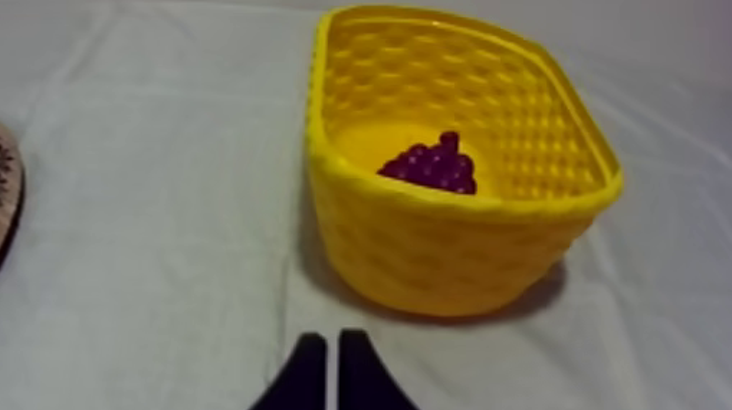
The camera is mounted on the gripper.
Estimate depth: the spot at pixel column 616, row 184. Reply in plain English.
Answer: Roughly 284mm.
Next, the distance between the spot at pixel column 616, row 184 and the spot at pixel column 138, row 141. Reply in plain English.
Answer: The distance is about 342mm.
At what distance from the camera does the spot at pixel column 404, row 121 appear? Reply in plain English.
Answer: I'd estimate 468mm.
